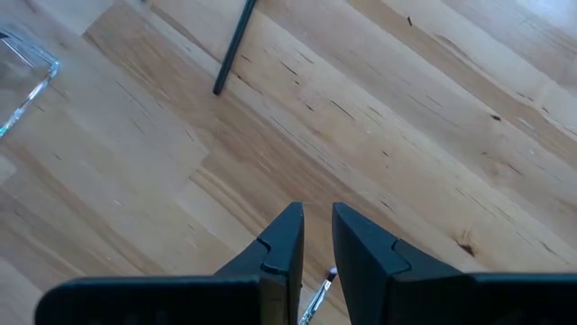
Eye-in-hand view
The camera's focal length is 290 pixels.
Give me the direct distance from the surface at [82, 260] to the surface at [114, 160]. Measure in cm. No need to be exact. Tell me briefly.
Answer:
From the surface at [82, 260] to the surface at [114, 160] it is 6 centimetres.
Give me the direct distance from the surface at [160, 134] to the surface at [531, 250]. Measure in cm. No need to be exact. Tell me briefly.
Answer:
From the surface at [160, 134] to the surface at [531, 250] it is 25 centimetres.
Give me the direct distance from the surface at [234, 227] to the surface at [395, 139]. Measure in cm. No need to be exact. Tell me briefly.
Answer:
From the surface at [234, 227] to the surface at [395, 139] it is 12 centimetres.
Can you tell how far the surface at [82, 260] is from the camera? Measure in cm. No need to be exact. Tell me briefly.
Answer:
The z-distance from the camera to the surface at [82, 260] is 18 centimetres.
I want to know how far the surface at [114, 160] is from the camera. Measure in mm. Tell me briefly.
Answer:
The distance between the lens and the surface at [114, 160] is 184 millimetres.
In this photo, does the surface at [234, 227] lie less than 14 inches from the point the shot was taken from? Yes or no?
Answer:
yes
